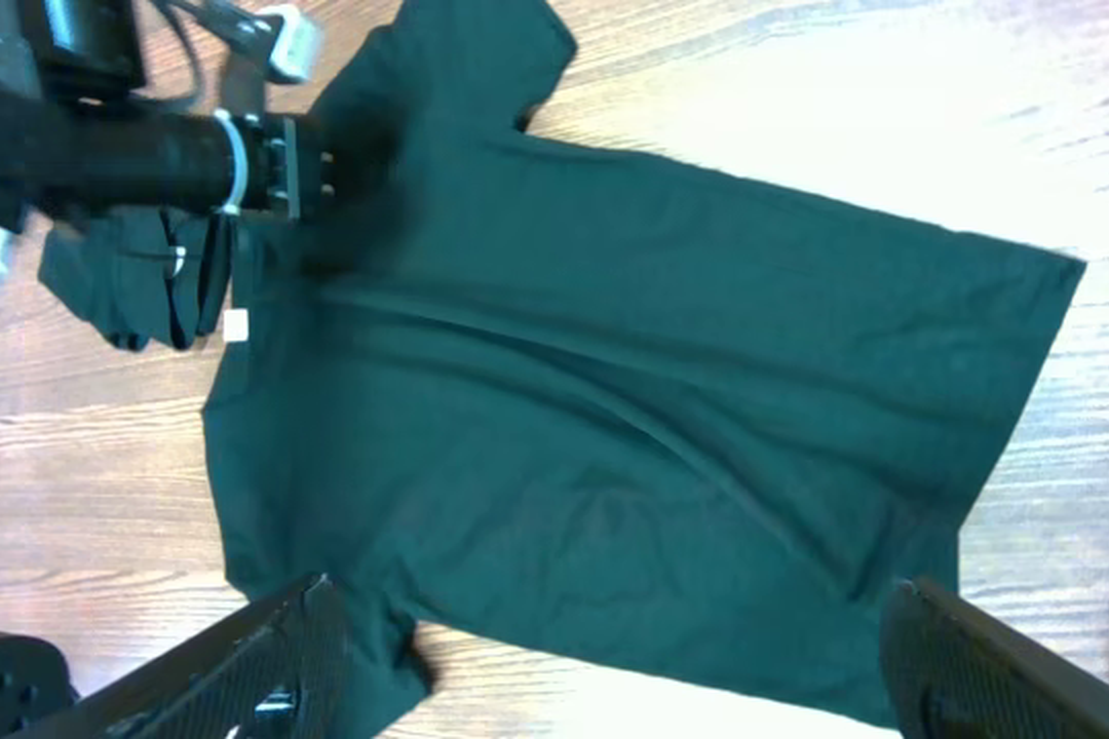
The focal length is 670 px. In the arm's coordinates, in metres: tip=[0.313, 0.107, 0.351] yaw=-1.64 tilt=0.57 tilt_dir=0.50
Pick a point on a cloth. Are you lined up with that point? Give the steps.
Cloth: pixel (619, 397)
Going straight down, the gripper lands at: (791, 443)
Gap right in the image ≈ -0.118 m
Gap up in the image ≈ 0.030 m
Image right, in the arm's axes = (cos(yaw), sin(yaw)) = (cos(-1.64), sin(-1.64)) = (-0.069, -0.998)
Image up, in the arm's axes = (-sin(yaw), cos(yaw)) = (0.998, -0.069)
Move = gap right × image right + gap up × image up = -0.118 × (-0.069, -0.998) + 0.030 × (0.998, -0.069) = (0.038, 0.116) m
Goal = tip + move = (0.313, 0.107) + (0.038, 0.116) = (0.351, 0.223) m
Distance to move = √(0.038² + 0.116²) = 0.122 m
Lined up (within 0.02 m)? 0.122 ≥ 0.02, so no
